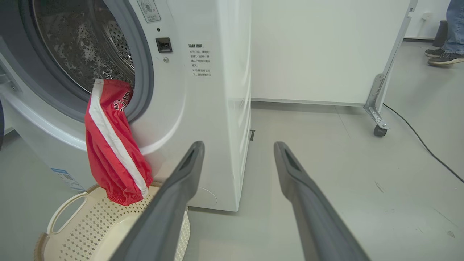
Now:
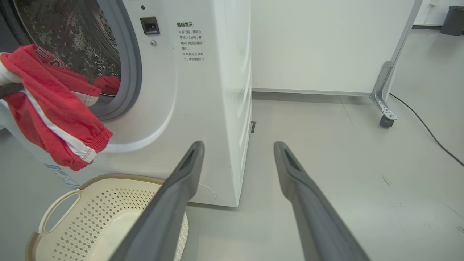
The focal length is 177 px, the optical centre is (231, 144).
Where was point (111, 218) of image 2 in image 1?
[115, 222]
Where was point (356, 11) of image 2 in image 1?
[349, 28]
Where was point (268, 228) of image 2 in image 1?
[267, 232]
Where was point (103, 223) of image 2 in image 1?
[107, 226]
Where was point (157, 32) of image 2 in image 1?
[170, 51]
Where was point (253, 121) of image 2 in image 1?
[252, 130]
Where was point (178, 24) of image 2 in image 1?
[189, 45]
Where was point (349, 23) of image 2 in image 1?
[343, 39]
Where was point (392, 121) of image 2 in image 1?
[385, 130]
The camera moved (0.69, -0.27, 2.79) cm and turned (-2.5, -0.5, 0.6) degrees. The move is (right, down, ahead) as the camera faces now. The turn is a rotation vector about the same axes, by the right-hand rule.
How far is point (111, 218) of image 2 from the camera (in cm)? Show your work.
Same point in image 1: (115, 222)
Lens distortion: small
Without the rotation = (115, 222) rotated by (2.5, 0.5, -0.6) degrees = (120, 214)
Disparity in x = 120 - 111 = 9 px, too small to triangulate
Estimated depth: about 50.4 cm
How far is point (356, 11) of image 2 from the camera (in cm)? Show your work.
Same point in image 1: (349, 28)
Lens distortion: too large to triangulate
Estimated depth: about 64.0 cm
